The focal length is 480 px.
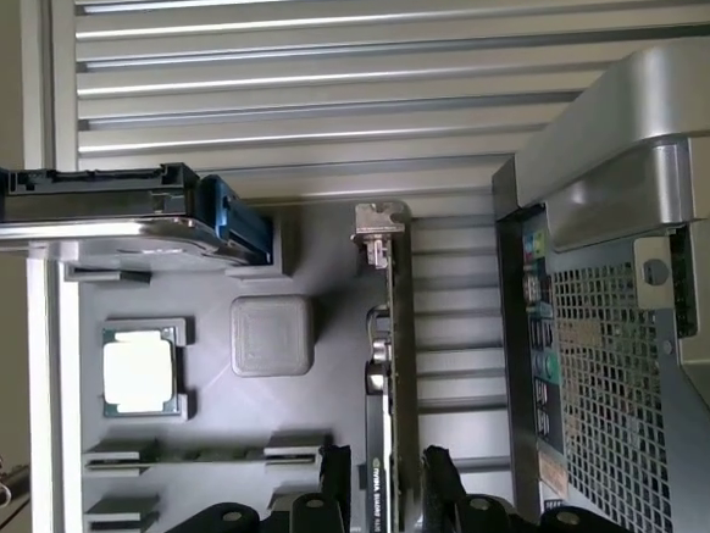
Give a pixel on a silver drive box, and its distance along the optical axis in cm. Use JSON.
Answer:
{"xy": [82, 222], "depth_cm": 16.4}

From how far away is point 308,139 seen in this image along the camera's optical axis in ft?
1.06

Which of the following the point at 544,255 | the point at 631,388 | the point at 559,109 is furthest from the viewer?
the point at 559,109

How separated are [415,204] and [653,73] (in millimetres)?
176

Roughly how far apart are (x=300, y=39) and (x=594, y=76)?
199 millimetres

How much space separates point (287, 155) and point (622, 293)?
21.8cm

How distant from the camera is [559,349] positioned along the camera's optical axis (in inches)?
10.03

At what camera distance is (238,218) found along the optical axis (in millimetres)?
209

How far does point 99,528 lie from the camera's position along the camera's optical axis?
0.903 feet

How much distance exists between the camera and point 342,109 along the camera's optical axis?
1.068 feet

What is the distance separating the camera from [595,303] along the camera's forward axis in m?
0.21

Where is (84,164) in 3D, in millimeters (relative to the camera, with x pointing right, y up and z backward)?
(-183, 70, -323)

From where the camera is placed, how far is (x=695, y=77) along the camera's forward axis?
0.493ft

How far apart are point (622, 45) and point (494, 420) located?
264mm

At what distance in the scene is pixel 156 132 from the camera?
0.32 meters

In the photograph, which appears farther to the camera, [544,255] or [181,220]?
[544,255]

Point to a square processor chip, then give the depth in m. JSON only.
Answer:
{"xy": [143, 372], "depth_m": 0.291}

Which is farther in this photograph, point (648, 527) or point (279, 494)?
point (279, 494)

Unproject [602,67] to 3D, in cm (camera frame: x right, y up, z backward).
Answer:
(16.5, 13.3, -32.5)
